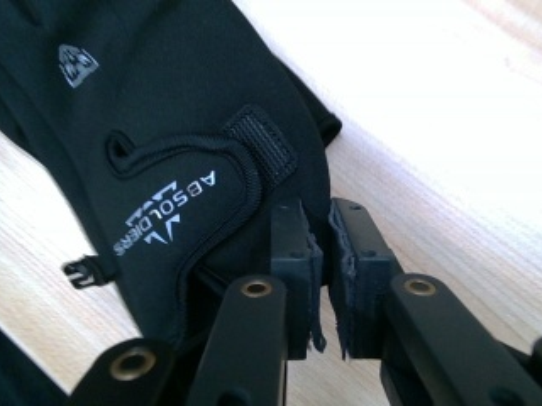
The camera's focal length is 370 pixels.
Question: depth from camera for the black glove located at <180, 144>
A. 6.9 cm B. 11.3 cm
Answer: B

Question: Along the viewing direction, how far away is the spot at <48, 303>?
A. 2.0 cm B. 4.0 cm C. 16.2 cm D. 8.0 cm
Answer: C

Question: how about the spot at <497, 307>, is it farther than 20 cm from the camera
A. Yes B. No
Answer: B

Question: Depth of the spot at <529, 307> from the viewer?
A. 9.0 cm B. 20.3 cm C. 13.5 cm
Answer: C

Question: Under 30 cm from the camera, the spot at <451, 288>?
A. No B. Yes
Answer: B

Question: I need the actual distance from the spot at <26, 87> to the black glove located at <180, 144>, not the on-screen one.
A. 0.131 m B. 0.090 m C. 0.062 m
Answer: B

